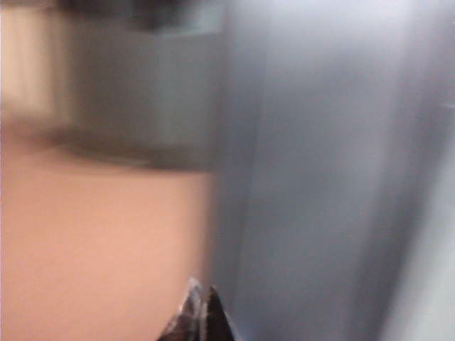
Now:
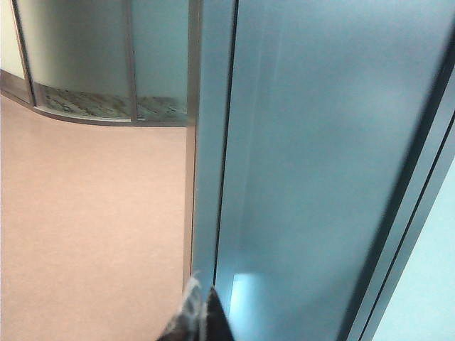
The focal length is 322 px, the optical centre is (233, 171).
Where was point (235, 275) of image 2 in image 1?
out of view
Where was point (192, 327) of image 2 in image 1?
on the gripper
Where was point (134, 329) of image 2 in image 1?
out of view
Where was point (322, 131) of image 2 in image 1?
[303, 238]
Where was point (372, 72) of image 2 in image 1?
[345, 194]
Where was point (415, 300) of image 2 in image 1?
out of view
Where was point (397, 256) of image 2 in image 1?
out of view
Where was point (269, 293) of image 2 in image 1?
out of view
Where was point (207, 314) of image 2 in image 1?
on the gripper
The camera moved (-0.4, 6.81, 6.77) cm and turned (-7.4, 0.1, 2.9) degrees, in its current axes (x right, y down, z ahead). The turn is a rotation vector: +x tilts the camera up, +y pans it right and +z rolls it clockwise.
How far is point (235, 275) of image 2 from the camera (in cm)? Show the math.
In image 1: out of view, so can't triangulate
Estimated depth ≈ 40.2 cm
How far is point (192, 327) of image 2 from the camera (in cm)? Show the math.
In image 1: it moves with the camera, so can't triangulate
Estimated depth ≈ 7.9 cm
